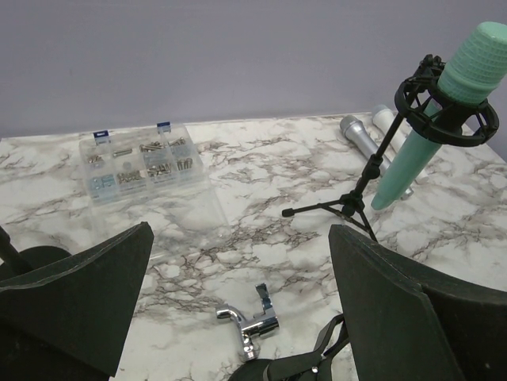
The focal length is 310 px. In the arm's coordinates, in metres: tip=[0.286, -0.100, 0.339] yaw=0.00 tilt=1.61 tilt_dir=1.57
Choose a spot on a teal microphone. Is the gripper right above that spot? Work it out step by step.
Teal microphone: pixel (476, 71)
Where the gripper would land: below the picture
Error right in the picture ≈ 0.184 m
Error up in the picture ≈ 0.154 m
Picture right, in the arm's axes = (cos(yaw), sin(yaw)) = (cos(0.00), sin(0.00)) = (1.000, 0.000)
Picture up, in the arm's axes = (-sin(yaw), cos(yaw)) = (0.000, 1.000)
Move = error right × picture right + error up × picture up = 0.184 × (1.000, 0.000) + 0.154 × (0.000, 1.000) = (0.184, 0.154) m
Goal = tip + move = (0.286, -0.100) + (0.184, 0.154) = (0.470, 0.054) m
Length of the move = √(0.184² + 0.154²) = 0.240 m
Lined up (within 0.02 m)? 0.240 ≥ 0.02, so no
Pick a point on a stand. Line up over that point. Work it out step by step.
Stand: pixel (440, 127)
Where the gripper would land: below the picture
Error right in the picture ≈ 0.180 m
Error up in the picture ≈ 0.145 m
Picture right, in the arm's axes = (cos(yaw), sin(yaw)) = (cos(0.00), sin(0.00)) = (1.000, 0.000)
Picture up, in the arm's axes = (-sin(yaw), cos(yaw)) = (0.000, 1.000)
Move = error right × picture right + error up × picture up = 0.180 × (1.000, 0.000) + 0.145 × (0.000, 1.000) = (0.180, 0.145) m
Goal = tip + move = (0.286, -0.100) + (0.180, 0.145) = (0.466, 0.045) m
Length of the move = √(0.180² + 0.145²) = 0.231 m
Already lined up (within 0.02 m)? 0.231 ≥ 0.02, so no
